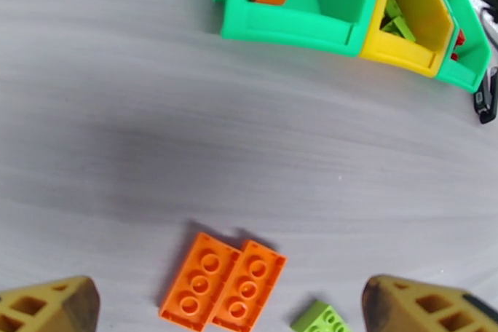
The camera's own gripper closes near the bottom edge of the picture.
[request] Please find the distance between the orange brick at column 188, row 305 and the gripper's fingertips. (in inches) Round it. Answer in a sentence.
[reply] The fingertips are 4 inches from the orange brick at column 188, row 305.
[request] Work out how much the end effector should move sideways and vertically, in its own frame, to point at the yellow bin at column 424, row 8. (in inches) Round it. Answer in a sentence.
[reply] It's 9 inches to the right and 4 inches up in the gripper's frame.
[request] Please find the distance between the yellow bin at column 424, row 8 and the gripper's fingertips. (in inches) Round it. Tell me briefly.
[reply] The fingertips are 14 inches from the yellow bin.
